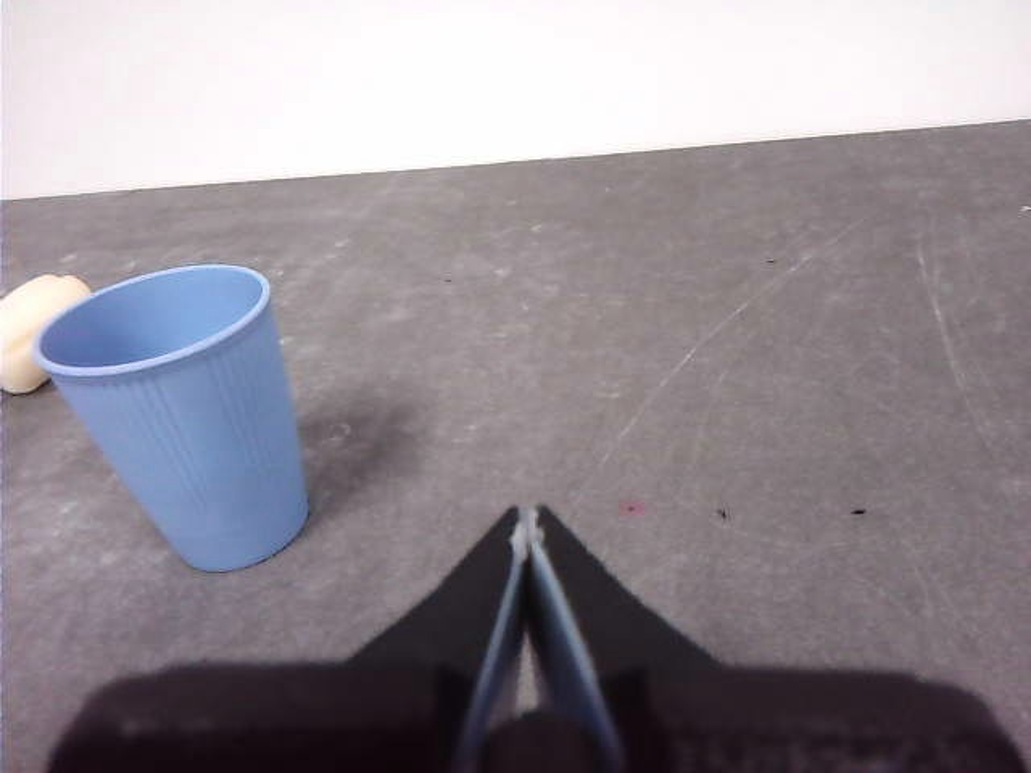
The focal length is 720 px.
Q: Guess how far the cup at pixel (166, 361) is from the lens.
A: 23.3 cm
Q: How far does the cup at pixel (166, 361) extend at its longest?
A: 12.1 cm
